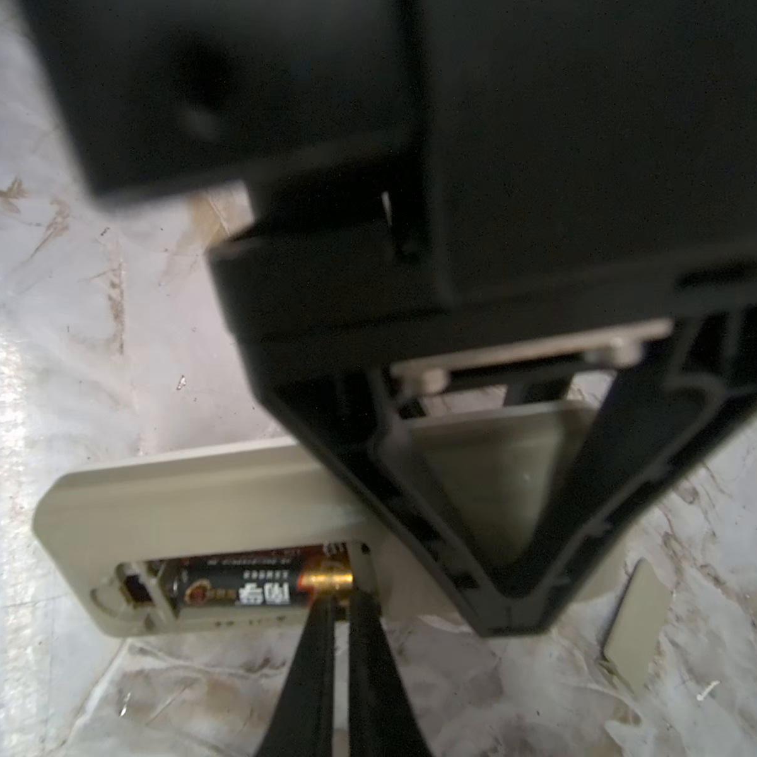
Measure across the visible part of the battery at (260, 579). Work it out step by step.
Real size ≈ 4.5 cm
Edges: (167, 589), (351, 571)
Size in the image = √((351 - 167)² + (589 - 571)²) = 185 px
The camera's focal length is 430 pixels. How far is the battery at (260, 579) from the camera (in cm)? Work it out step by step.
Distance from the camera = focal length × real size / size in the image = 430 × 4.5 / 185 = 10.5 cm
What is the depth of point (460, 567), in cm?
7.9
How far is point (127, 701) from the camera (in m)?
0.143
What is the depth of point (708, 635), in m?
0.223
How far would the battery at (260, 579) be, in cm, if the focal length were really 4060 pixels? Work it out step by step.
Distance from the camera = focal length × real size / size in the image = 4060 × 4.5 / 185 = 98.8 cm
